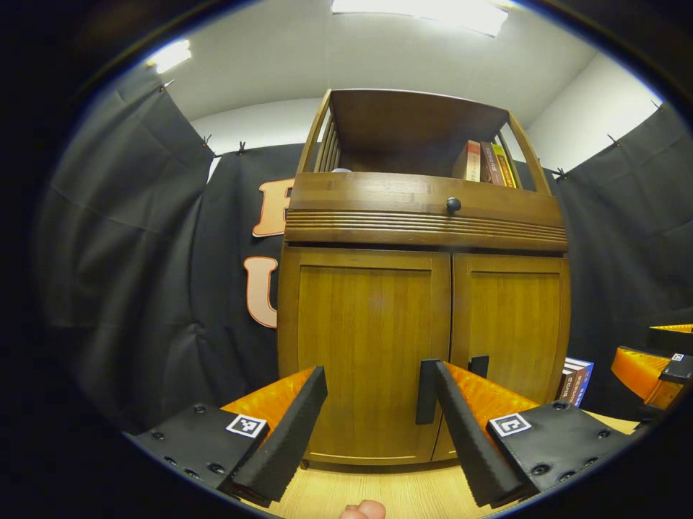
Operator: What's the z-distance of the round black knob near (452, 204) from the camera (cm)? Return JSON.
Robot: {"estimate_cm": 35.5}
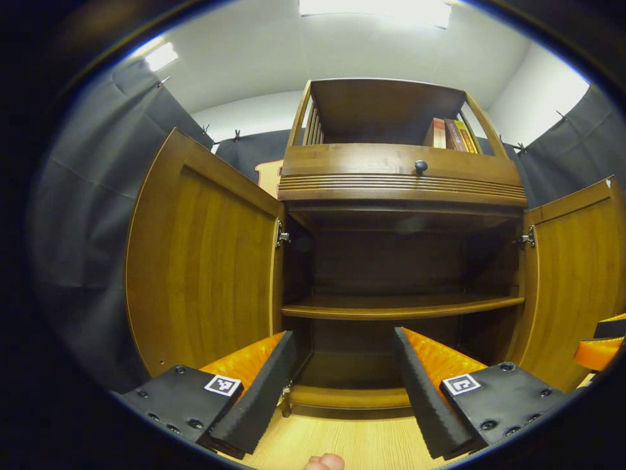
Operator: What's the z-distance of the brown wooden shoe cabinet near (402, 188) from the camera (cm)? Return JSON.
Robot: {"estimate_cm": 36.7}
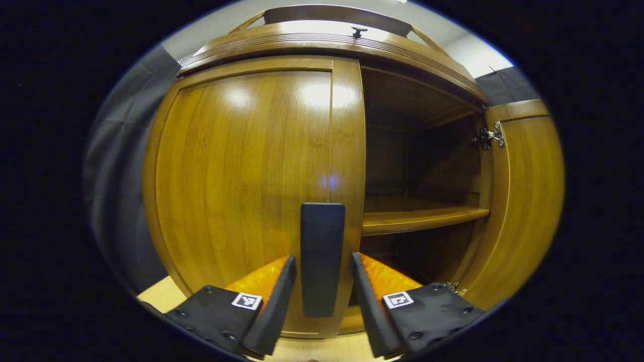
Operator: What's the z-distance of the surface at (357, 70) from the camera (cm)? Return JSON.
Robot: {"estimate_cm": 13.9}
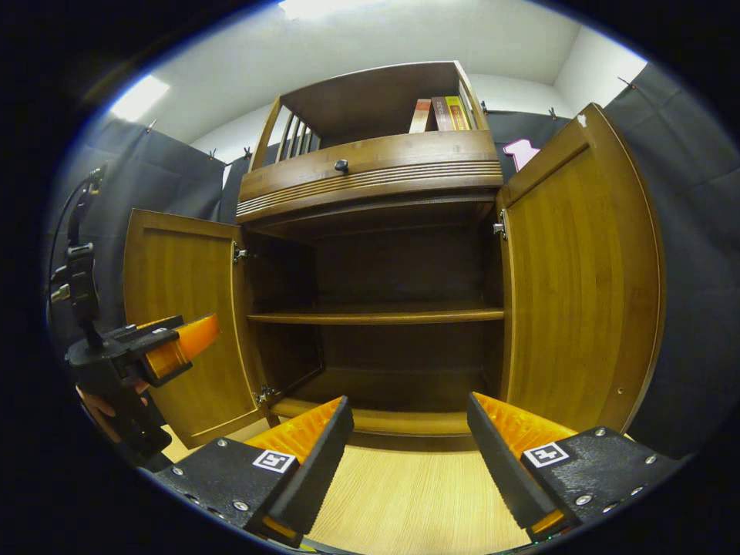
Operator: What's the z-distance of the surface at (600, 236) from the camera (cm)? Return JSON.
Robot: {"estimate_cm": 12.5}
